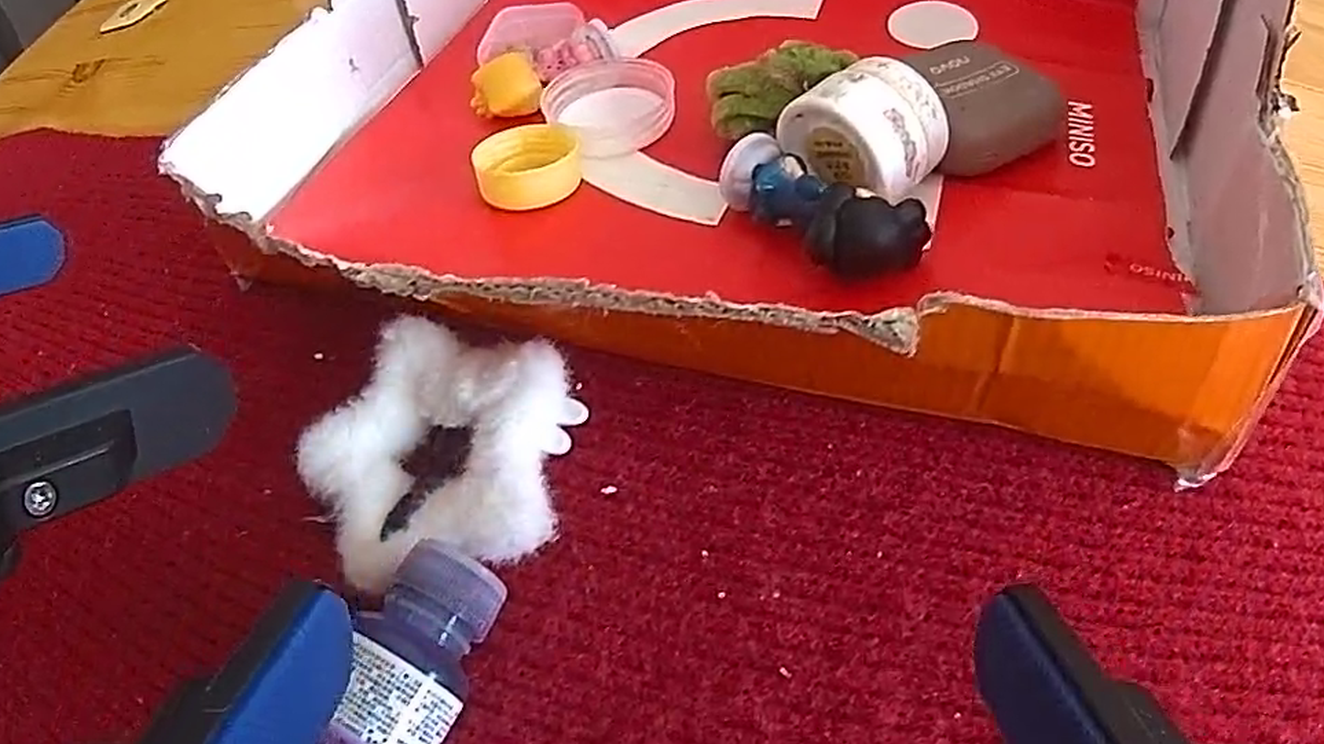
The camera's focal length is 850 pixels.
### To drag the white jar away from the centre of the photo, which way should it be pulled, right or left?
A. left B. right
B

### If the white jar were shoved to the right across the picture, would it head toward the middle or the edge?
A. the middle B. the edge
B

